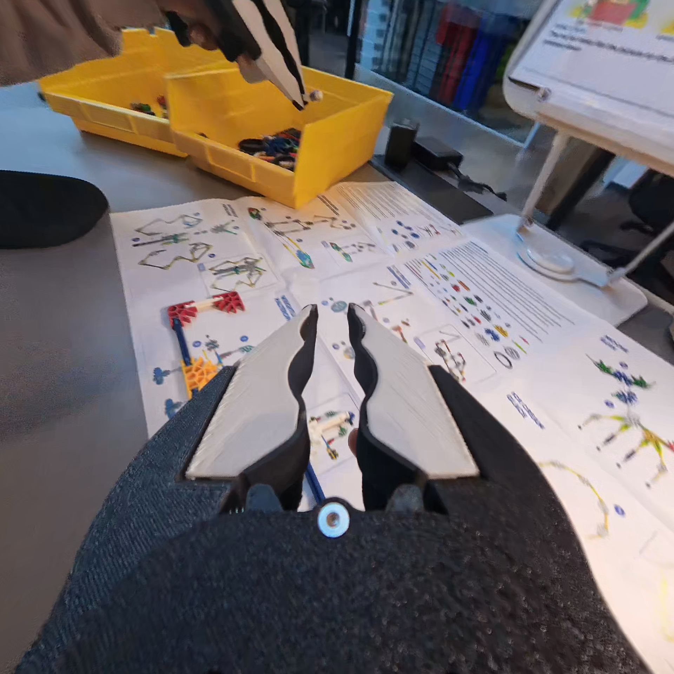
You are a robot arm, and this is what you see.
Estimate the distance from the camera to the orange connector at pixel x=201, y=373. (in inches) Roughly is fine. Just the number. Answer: 9
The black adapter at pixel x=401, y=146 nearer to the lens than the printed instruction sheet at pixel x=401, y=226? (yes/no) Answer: no
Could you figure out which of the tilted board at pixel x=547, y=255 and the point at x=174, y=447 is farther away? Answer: tilted board at pixel x=547, y=255
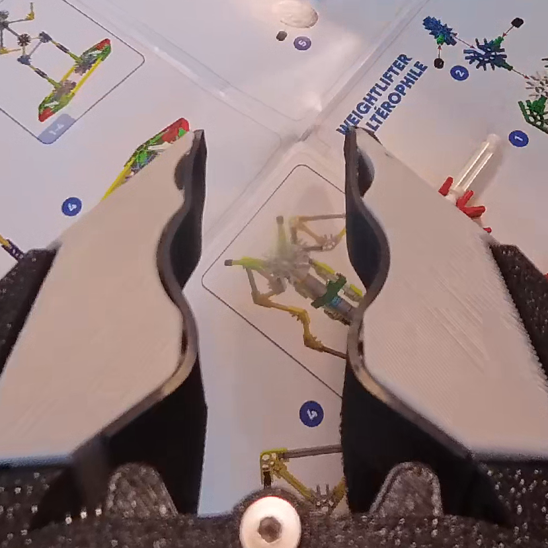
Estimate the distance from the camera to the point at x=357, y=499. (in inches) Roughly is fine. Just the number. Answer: 6
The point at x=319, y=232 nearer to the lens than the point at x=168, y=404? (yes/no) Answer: no
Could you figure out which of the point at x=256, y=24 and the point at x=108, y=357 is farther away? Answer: point at x=256, y=24
